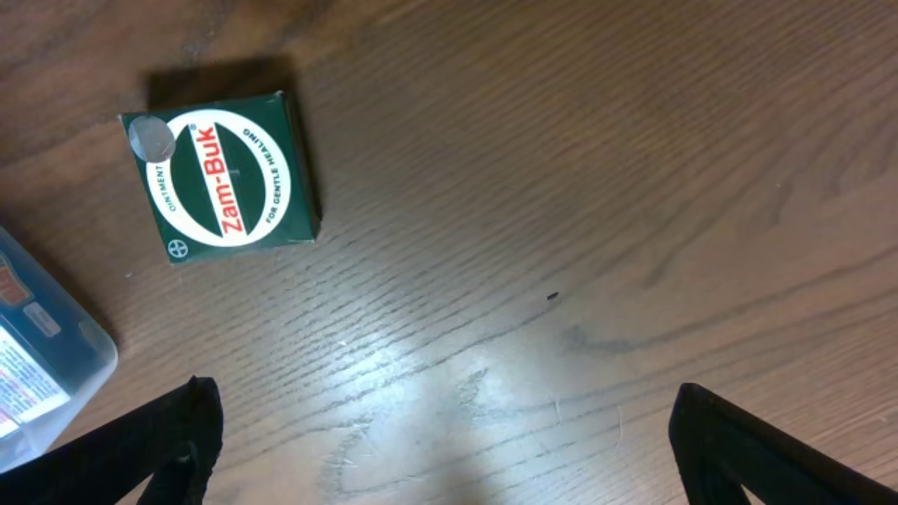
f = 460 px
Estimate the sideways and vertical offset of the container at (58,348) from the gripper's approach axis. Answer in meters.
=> 0.173 meters left; 0.052 meters down
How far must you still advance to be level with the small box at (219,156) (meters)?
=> 0.103 meters
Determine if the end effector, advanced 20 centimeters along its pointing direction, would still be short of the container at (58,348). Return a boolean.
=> False
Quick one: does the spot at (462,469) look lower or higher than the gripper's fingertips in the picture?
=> Lower
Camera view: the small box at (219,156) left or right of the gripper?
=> Left
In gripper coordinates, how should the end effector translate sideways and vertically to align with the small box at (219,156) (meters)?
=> 0.088 meters left; 0.031 meters up
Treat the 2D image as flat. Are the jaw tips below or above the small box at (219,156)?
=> Below
